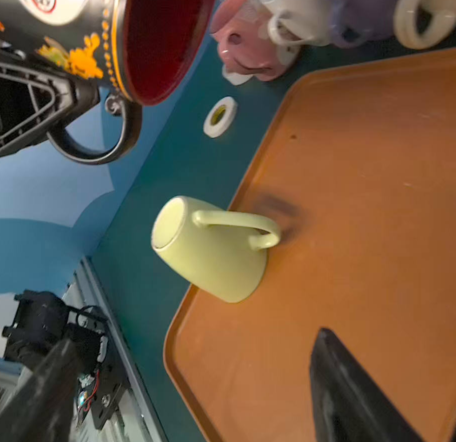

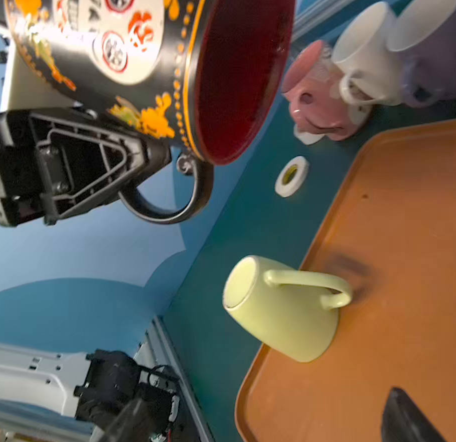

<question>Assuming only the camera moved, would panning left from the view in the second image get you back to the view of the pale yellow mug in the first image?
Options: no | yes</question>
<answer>no</answer>
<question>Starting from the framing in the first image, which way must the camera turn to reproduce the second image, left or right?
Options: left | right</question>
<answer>left</answer>
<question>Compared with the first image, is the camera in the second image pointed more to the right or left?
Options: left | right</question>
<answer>left</answer>
